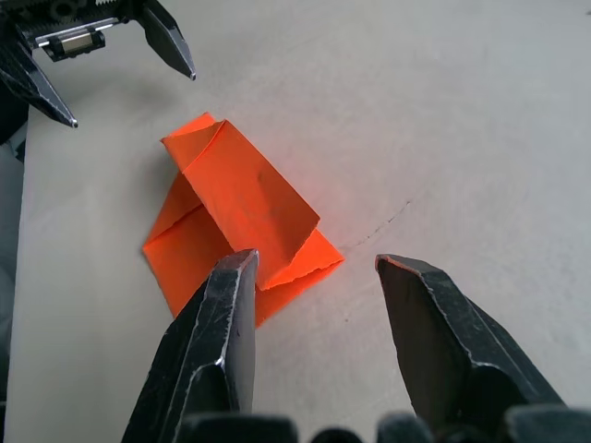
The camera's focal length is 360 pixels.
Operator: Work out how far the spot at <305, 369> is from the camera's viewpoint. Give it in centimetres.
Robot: 13.4 cm
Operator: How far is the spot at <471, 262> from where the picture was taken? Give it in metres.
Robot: 0.135 m
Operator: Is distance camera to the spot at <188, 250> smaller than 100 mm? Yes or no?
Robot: no
